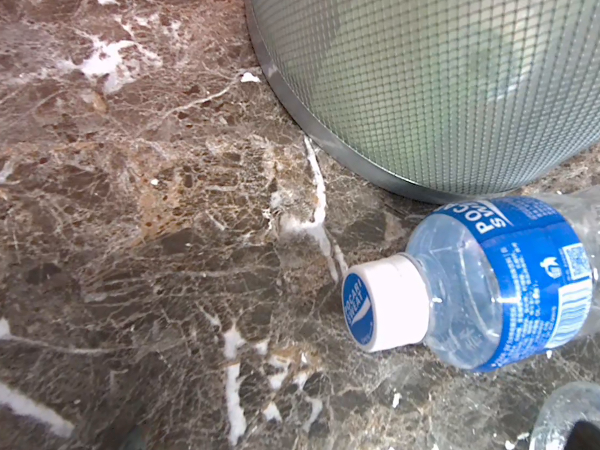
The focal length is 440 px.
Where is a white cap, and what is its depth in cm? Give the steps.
Location: (384, 286)
Opposite edges: (344, 311), (429, 294)
Size in the image = √((429 - 344)² + (311 - 294)²) = 87 px
Actual size ≈ 3.3 cm
Distance from the camera = focal length × actual size / size in the image = 440 × 3.3 / 87 = 16.7 cm
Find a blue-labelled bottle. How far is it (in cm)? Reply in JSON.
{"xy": [518, 272], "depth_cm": 15.6}
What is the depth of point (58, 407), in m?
0.148
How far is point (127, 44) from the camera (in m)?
0.208
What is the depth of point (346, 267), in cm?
20.4
